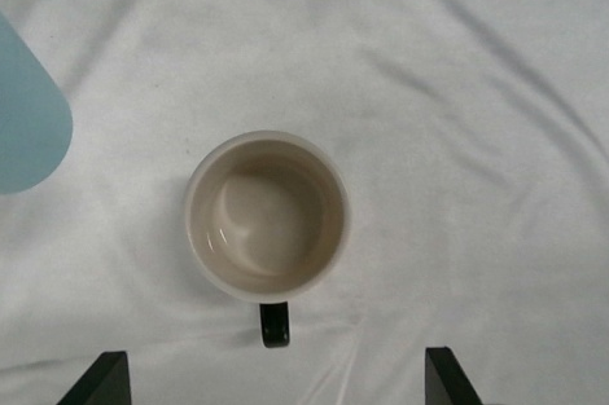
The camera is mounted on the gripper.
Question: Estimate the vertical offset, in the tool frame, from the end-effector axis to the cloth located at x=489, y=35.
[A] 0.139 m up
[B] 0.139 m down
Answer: [A]

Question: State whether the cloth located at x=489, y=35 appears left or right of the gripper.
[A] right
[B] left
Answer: [A]

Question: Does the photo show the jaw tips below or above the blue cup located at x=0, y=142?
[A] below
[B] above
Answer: [A]

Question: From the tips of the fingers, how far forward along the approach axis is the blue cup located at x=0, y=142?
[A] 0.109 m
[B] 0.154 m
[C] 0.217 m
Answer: [A]

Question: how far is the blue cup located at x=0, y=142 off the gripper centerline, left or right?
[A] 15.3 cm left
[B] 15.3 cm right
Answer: [A]

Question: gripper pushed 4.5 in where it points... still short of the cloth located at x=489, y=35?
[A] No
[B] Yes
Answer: [B]

